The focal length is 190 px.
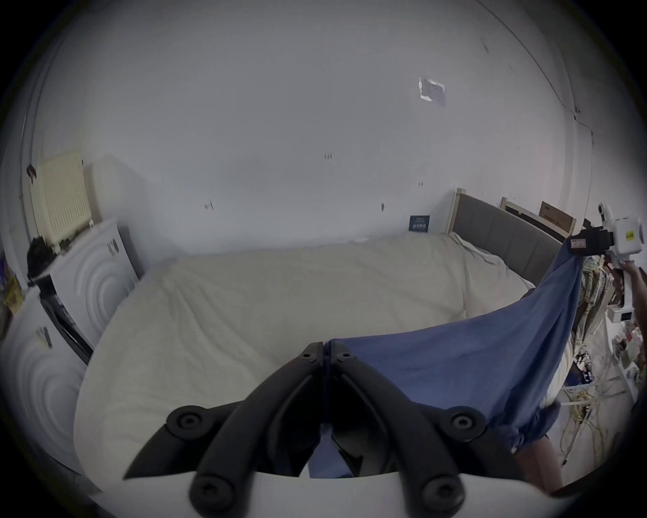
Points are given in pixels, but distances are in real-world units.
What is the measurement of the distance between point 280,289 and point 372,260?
1.452ft

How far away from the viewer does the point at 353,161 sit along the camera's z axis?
0.92m

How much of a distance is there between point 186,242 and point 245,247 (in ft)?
1.21

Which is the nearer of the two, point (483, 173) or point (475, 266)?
point (475, 266)

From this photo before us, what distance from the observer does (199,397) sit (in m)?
0.33

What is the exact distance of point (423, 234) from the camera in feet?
3.69

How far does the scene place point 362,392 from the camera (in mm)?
64

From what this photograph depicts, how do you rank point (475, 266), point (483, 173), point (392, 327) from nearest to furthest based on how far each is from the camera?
point (392, 327) < point (475, 266) < point (483, 173)

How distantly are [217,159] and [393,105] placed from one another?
977mm

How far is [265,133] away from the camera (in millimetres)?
765

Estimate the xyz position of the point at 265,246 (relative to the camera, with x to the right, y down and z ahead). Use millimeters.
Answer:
(-330, -78, 1056)

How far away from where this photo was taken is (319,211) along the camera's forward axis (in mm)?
1024

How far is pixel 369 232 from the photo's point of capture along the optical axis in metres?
1.15

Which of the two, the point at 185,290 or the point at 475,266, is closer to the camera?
the point at 185,290

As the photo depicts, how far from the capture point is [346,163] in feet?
3.03

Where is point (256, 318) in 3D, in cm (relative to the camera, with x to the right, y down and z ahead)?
(-21.5, 18.7, 57.0)

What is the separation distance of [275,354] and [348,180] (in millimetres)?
888

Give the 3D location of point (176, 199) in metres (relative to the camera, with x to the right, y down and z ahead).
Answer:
(-0.798, -0.328, 0.804)

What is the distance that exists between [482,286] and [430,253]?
331 mm

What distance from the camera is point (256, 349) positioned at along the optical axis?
470 millimetres

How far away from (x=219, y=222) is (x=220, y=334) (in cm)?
65.7

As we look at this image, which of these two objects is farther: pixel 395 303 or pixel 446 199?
pixel 446 199

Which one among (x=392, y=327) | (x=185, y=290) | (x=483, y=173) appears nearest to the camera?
(x=392, y=327)
